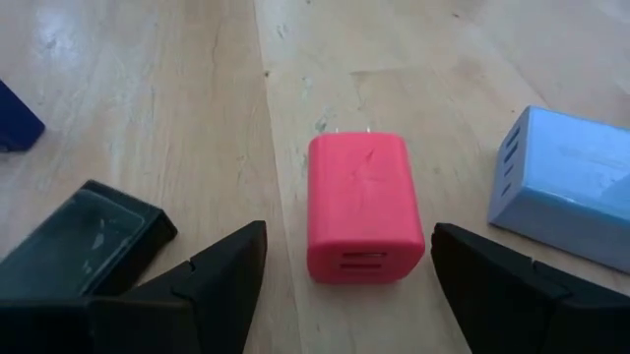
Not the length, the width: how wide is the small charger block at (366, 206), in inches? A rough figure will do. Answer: 1 in
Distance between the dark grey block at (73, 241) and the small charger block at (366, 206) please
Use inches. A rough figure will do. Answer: 4 in
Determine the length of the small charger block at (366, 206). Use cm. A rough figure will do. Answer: 5 cm
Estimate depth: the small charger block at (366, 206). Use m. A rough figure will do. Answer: 0.09 m
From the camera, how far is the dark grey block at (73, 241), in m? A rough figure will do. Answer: 0.10 m
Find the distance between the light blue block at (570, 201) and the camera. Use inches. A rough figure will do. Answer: 4 in
